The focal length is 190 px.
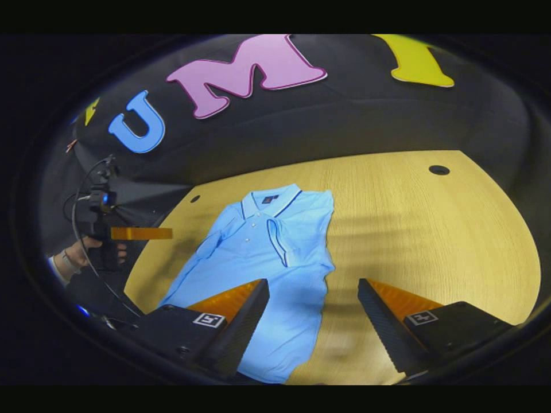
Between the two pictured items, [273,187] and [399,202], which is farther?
[273,187]

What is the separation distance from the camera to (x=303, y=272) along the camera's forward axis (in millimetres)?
306

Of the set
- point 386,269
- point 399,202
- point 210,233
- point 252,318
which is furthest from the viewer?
point 210,233

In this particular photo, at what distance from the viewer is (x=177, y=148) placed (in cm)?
60.4

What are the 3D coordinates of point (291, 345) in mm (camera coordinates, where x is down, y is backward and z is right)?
(245, -209, 11)

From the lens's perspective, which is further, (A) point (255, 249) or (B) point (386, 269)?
(A) point (255, 249)

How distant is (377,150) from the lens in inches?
19.90

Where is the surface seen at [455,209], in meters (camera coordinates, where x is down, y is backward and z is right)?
(0.003, -0.246, 0.373)

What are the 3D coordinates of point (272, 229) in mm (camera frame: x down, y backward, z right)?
(57, -403, -8)

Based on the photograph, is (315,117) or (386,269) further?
(315,117)

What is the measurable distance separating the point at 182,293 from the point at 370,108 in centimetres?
74.3

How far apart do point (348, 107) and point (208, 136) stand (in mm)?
452

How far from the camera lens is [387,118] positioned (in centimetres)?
39.0

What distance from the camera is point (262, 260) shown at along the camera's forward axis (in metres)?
0.366

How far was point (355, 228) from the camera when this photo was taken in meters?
0.338

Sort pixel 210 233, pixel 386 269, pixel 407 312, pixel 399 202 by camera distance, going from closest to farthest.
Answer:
pixel 407 312, pixel 386 269, pixel 399 202, pixel 210 233

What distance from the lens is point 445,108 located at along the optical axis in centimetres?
27.3

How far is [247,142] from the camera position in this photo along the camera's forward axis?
574 mm

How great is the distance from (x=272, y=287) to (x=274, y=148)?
0.480 meters

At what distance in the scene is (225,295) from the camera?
4.50 inches

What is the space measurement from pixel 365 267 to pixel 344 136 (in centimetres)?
43.0

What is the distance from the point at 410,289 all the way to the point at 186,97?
29.10 inches

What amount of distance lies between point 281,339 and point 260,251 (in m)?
0.213
